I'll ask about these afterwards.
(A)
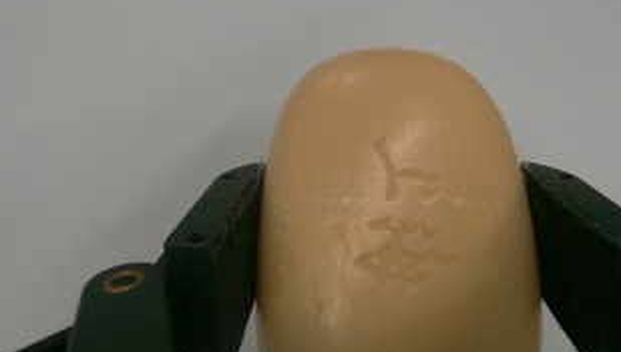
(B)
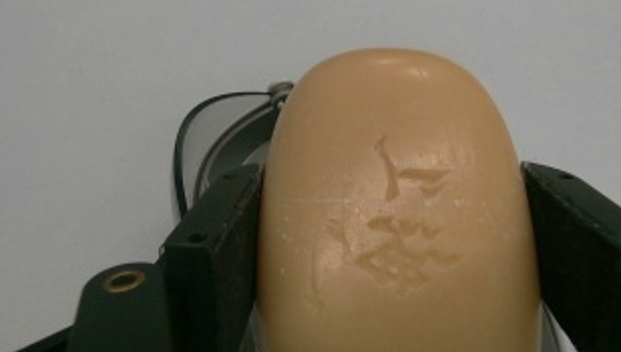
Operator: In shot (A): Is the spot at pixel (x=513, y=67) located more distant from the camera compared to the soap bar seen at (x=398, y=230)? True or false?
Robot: True
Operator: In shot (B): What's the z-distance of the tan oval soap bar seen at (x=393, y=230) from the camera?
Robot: The depth is 77mm.
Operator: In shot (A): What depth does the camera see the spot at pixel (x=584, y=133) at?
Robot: The depth is 166mm.
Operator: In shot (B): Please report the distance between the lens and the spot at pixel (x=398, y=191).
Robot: Roughly 79mm from the viewpoint.
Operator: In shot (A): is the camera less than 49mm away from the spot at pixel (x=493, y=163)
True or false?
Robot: False
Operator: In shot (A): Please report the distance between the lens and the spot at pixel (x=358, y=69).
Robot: About 94mm.
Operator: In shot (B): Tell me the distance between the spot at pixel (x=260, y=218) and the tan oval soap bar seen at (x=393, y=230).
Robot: ~27mm
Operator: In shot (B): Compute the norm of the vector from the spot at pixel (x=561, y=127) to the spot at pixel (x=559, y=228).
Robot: I'd say 142mm.
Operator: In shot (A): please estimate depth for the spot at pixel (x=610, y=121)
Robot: The depth is 168mm.
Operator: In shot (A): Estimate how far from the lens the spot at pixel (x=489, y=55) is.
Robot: 185mm or so.
